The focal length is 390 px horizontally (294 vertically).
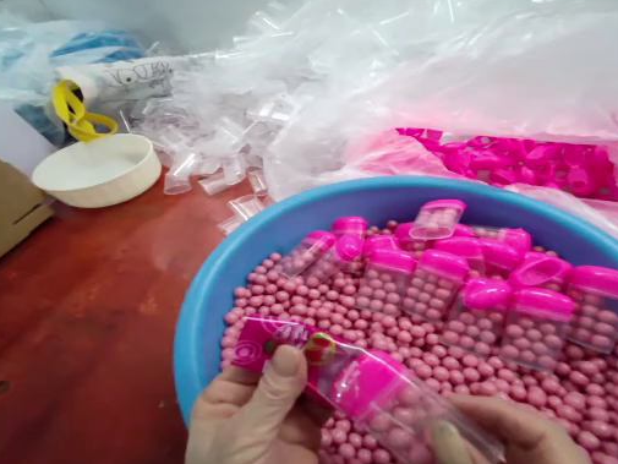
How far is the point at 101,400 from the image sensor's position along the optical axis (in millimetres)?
367

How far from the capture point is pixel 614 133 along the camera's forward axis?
0.900 ft

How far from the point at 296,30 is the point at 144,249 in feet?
1.59

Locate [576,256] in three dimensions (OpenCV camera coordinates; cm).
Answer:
(21.1, 2.4, 30.9)

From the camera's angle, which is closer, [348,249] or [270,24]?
[348,249]

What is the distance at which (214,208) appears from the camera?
53.1cm

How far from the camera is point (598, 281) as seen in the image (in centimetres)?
27.8

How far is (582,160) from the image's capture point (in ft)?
1.37

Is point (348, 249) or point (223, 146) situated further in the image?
point (223, 146)

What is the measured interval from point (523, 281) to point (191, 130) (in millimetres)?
540

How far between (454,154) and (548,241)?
16.0 centimetres

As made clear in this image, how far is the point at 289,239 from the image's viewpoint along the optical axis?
374 millimetres

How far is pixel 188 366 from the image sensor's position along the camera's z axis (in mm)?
263

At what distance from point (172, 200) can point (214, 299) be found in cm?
29.9

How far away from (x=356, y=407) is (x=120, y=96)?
703mm

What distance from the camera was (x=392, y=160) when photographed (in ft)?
1.26

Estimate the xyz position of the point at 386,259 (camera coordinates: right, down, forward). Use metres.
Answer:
(0.067, 0.029, 0.338)

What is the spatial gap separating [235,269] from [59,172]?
42.6 cm

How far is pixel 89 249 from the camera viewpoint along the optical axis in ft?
1.66

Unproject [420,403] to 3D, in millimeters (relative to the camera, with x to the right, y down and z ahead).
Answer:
(49, 99, 187)
